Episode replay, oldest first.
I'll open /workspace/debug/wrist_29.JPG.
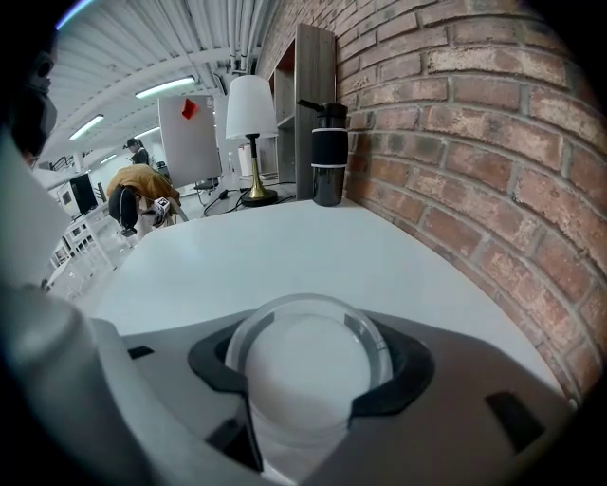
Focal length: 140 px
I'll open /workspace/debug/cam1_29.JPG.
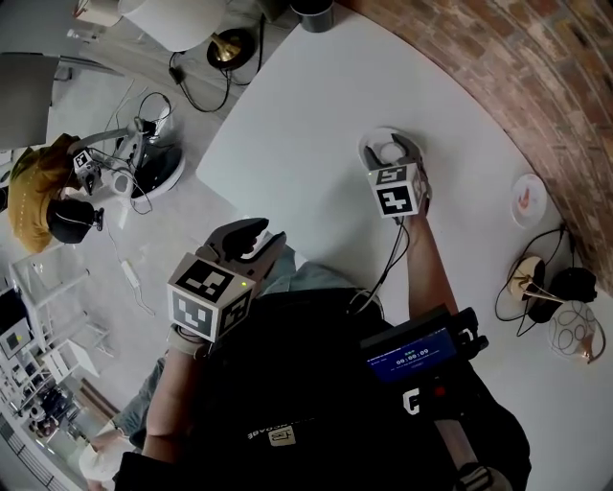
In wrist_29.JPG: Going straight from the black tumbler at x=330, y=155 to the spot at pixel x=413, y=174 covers 18.3 centimeters.
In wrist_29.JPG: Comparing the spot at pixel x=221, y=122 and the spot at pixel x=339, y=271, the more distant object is the spot at pixel x=221, y=122.
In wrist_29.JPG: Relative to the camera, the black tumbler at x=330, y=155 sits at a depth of 30.1 centimeters.
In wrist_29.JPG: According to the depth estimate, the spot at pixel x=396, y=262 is 20.2 centimeters from the camera.
